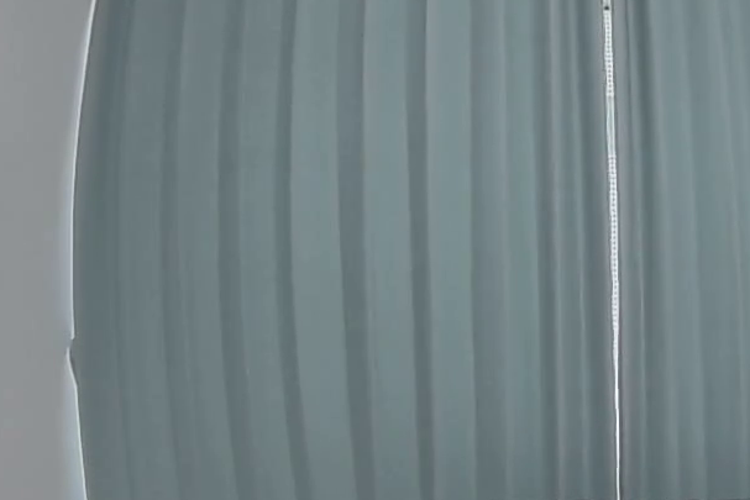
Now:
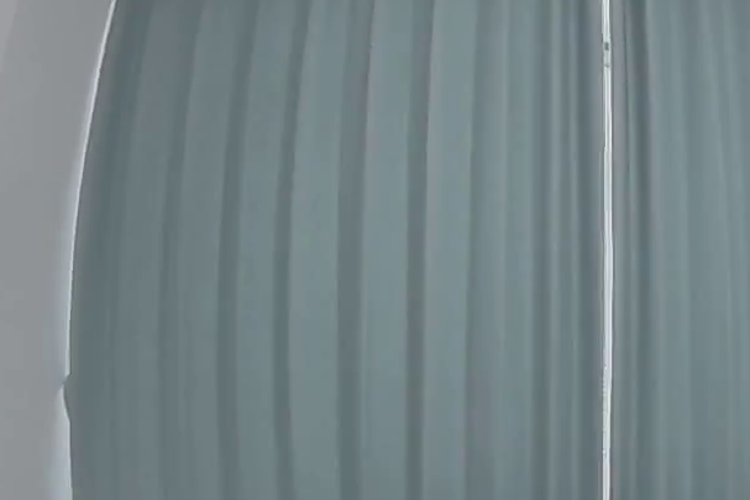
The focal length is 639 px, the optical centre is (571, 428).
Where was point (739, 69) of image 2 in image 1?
[742, 5]
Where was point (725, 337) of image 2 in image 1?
[734, 276]
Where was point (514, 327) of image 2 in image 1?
[521, 271]
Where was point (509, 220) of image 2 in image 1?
[512, 163]
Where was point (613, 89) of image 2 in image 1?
[614, 28]
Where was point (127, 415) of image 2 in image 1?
[136, 375]
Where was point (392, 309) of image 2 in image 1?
[397, 256]
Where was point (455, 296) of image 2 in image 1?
[460, 241]
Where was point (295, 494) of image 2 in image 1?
[307, 445]
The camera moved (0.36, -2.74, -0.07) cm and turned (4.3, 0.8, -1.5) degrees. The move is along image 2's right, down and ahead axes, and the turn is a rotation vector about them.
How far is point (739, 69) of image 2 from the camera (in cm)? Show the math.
Match in image 1: (742, 5)
Lens distortion: too large to triangulate
Depth ≈ 182.7 cm
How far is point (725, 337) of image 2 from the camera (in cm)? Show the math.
Match in image 1: (734, 276)
Lens distortion: small
Without the rotation = (734, 276) rotated by (-4.3, -0.8, 1.5) degrees = (725, 330)
Disparity in y = 330 - 337 = -7 px, too small to triangulate
Depth ≈ 183.6 cm
